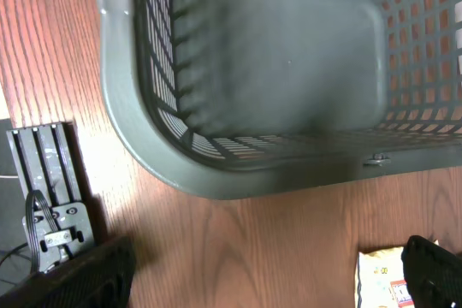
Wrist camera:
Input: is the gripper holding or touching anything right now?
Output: it doesn't look like the gripper is holding anything.
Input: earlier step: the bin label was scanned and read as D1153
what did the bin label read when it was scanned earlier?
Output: D1153
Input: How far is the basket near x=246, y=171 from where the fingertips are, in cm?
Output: 8
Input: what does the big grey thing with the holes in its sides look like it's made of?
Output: plastic
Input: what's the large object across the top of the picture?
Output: a grey plastic basket
